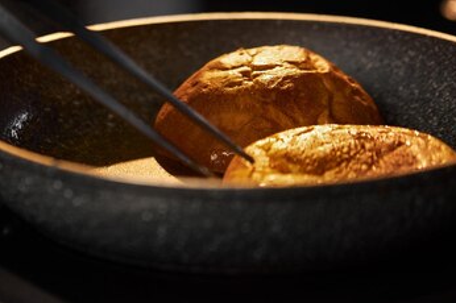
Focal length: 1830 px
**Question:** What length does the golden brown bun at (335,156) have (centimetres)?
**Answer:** 9.1 cm

